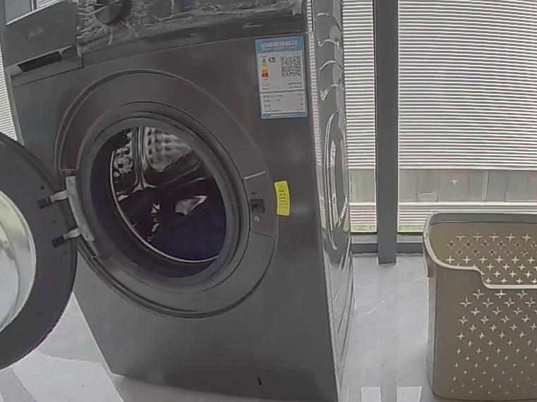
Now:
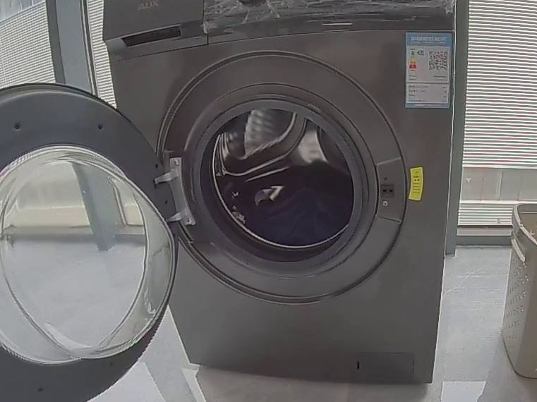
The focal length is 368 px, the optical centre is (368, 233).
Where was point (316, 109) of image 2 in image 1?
[180, 125]
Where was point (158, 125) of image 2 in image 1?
[53, 145]
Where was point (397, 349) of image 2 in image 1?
[295, 366]
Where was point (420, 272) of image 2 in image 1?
[305, 287]
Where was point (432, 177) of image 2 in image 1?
[298, 191]
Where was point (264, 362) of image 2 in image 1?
[175, 374]
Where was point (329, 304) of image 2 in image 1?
[222, 319]
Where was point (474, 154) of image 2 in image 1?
[415, 158]
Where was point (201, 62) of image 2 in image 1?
[80, 84]
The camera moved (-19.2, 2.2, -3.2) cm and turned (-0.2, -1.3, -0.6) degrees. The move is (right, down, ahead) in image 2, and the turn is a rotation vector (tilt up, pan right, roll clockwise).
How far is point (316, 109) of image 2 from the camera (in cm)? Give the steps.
Match in image 1: (180, 125)
Lens distortion: too large to triangulate
Depth ~ 54.9 cm
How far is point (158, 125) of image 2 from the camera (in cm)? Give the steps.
Match in image 1: (53, 145)
Lens distortion: too large to triangulate
Depth ~ 57.7 cm
